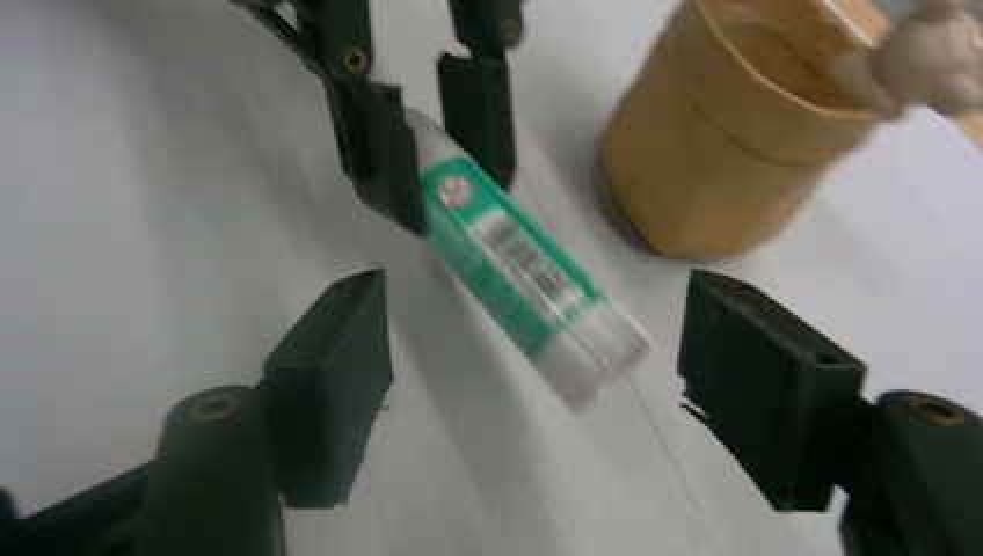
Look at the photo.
Q: Along its longest axis, how long is the green-and-white tube at pixel (564,325) (centimetres)? Format: JSON
A: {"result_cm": 7.0}
Q: Planning a pinch grasp on the green-and-white tube at pixel (564,325): how wide is it (centimetres)? Format: JSON
A: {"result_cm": 2.3}
